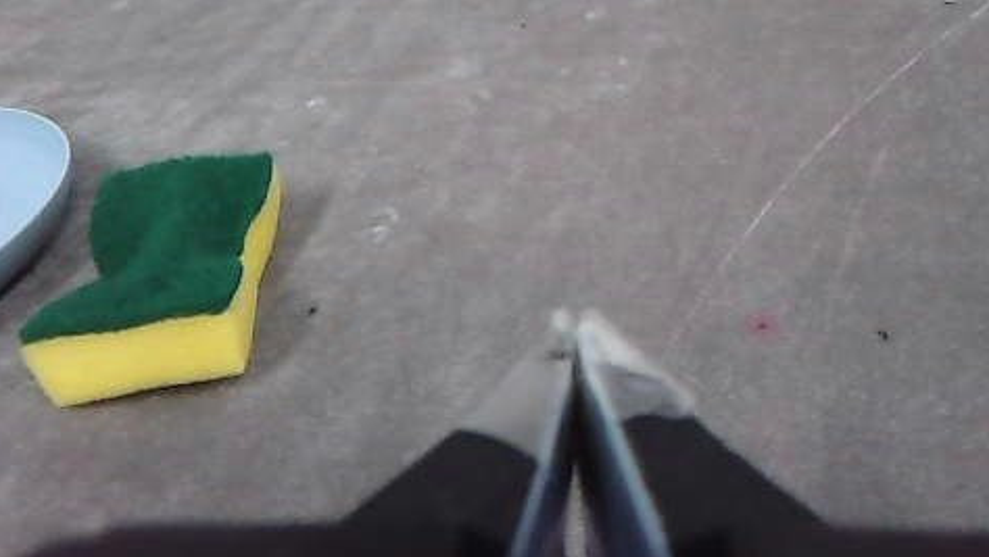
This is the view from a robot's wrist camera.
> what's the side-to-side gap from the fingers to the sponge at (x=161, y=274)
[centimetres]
About 13.8 cm to the left.
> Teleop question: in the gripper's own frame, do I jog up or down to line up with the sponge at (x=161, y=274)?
It's down in the gripper's frame.
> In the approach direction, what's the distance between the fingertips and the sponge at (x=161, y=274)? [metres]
Roughly 0.164 m ahead of the tips.
